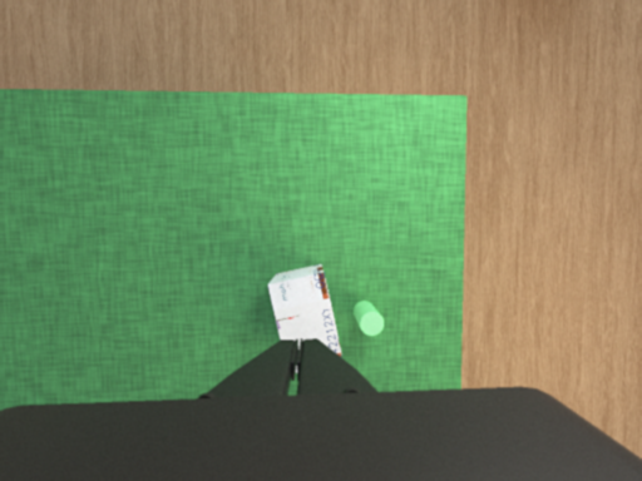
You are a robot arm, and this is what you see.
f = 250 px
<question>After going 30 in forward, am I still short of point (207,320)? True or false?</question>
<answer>False.</answer>
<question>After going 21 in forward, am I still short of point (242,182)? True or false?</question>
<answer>False.</answer>
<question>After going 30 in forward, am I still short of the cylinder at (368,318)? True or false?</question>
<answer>False.</answer>
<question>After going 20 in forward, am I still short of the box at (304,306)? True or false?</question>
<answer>False.</answer>
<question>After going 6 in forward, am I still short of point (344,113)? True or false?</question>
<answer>True.</answer>
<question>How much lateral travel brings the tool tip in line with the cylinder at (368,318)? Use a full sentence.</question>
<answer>The left/right displacement of the cylinder at (368,318) relative to the tool tip is 3.6 in to the right.</answer>
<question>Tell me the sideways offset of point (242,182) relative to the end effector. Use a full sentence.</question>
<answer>The left/right gap between the gripper fingers and point (242,182) measures 5.0 in to the left.</answer>
